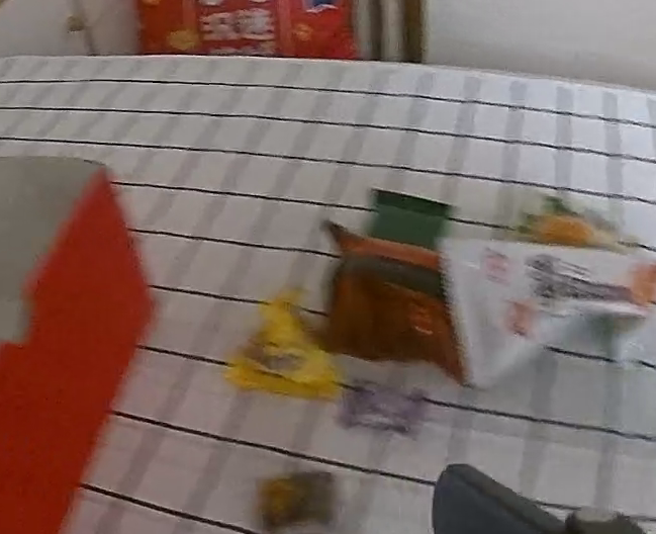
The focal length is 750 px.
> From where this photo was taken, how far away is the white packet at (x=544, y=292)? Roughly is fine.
about 36 centimeters
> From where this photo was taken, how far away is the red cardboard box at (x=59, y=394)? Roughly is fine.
about 33 centimeters
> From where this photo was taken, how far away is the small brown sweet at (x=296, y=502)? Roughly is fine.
about 32 centimeters
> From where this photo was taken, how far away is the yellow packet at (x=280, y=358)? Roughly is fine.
about 38 centimeters
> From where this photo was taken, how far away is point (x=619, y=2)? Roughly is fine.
about 112 centimeters
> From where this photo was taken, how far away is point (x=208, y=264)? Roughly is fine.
about 47 centimeters
